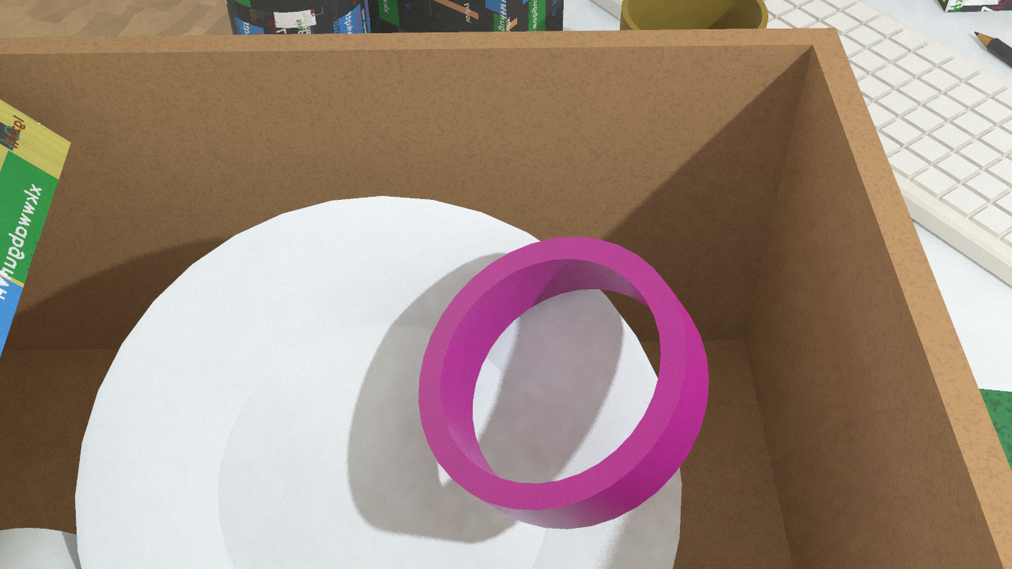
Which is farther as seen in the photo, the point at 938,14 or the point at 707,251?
the point at 938,14

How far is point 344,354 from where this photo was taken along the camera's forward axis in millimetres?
397

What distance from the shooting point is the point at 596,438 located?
389 mm

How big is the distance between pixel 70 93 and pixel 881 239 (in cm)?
29.7

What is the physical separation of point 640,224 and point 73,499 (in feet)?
0.880

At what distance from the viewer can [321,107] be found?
16.62 inches

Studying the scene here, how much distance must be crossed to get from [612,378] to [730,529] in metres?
0.109

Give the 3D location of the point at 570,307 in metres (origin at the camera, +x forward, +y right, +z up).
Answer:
(0.391, 0.023, -0.008)

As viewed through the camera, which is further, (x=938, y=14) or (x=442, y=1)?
(x=938, y=14)

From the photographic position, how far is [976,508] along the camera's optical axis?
0.887 ft

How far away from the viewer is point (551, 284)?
1.245ft

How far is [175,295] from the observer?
15.05 inches

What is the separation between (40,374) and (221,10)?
1.441 m

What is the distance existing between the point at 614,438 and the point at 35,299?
0.279 m

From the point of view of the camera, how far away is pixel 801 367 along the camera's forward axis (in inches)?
16.76

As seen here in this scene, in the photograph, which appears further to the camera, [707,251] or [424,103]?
[707,251]

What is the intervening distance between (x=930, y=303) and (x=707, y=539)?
17.3 cm

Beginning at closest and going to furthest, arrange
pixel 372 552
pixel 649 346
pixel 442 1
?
pixel 372 552, pixel 649 346, pixel 442 1

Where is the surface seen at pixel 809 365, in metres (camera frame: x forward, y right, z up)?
(0.415, 0.115, -0.031)

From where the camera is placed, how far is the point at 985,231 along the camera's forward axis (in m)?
0.561

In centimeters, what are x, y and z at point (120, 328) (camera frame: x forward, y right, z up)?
(51.3, -18.1, -2.1)

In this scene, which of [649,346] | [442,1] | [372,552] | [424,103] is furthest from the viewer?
[442,1]

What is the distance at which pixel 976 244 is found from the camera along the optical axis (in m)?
0.557
